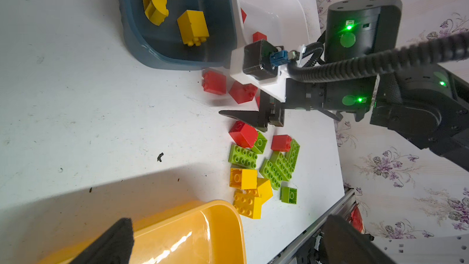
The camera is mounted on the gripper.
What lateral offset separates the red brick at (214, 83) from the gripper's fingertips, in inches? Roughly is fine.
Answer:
Left by 1 in
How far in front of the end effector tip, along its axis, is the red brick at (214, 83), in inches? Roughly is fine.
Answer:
11 in
